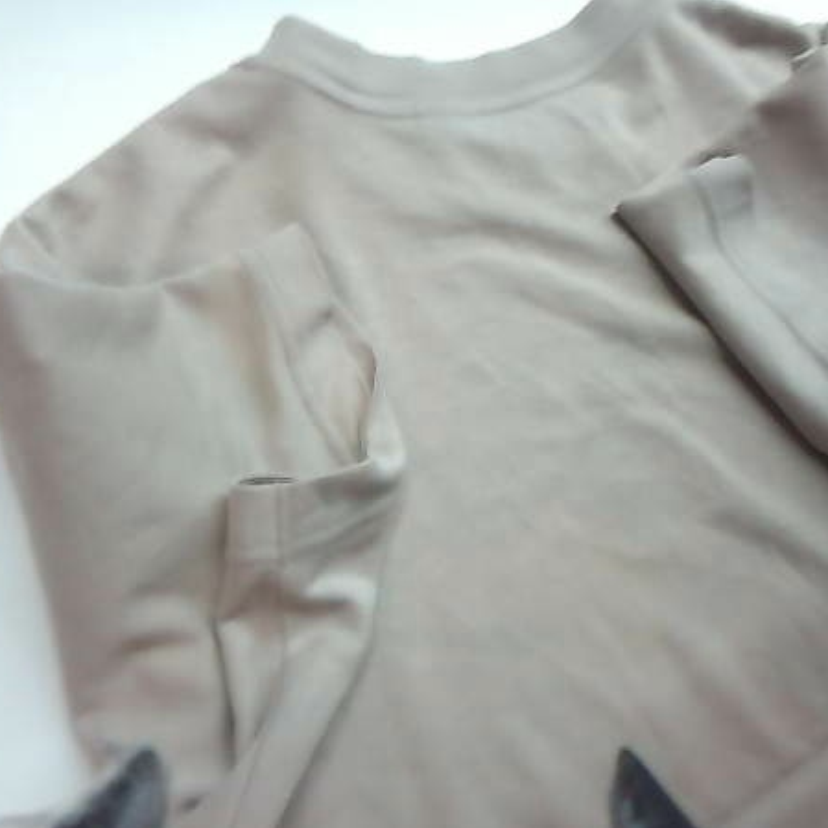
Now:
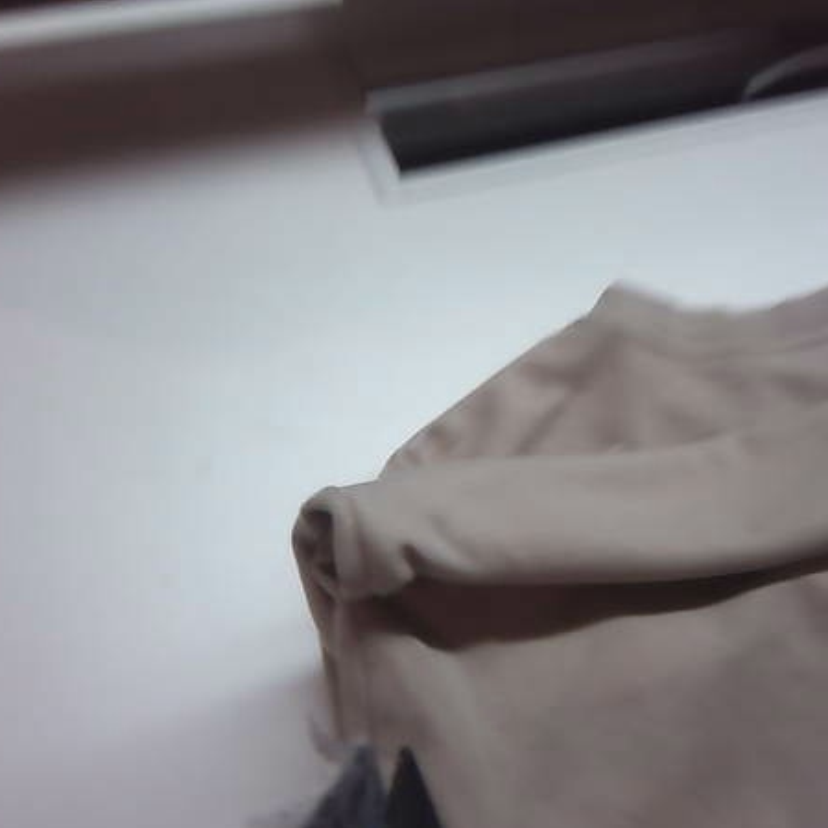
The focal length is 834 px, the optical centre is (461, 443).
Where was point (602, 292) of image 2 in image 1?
[275, 23]
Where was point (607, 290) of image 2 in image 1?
[281, 22]
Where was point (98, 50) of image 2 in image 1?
out of view
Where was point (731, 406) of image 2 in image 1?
[418, 177]
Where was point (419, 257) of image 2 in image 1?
out of view
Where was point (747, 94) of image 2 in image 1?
out of view
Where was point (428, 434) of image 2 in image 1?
[54, 200]
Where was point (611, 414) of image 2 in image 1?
[284, 182]
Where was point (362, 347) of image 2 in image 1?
out of view
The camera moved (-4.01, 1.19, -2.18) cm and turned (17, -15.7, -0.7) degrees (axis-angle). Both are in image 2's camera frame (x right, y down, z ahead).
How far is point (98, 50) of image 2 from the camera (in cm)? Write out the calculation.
Match in image 1: out of view, so can't triangulate
Depth by eye ≈ 44.3 cm
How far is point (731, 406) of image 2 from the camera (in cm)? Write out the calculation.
Match in image 1: (418, 177)
Lens distortion: small
Without the rotation = (418, 177) rotated by (-17, 15.7, 0.7) degrees = (650, 432)
Parallax in x = 650 − 731 = -81 px
Pixels from centre = 650 − 461 = 189 px
Depth = (focal length × move right − pixels from centre × move ahead) / parallax = (834 × (-4.01) − 189 × (-2.18)) / (-81) = (-3344.34 − (-412.02)) / (-81) = -2932.32 / (-81) = 36.2 cm
